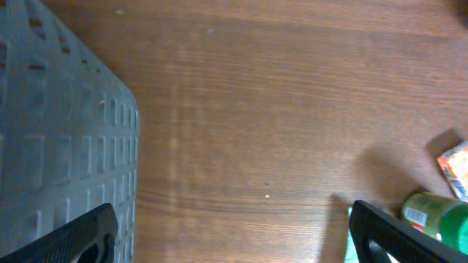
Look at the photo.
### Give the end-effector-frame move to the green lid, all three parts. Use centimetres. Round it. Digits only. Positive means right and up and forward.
[24, -13, 11]

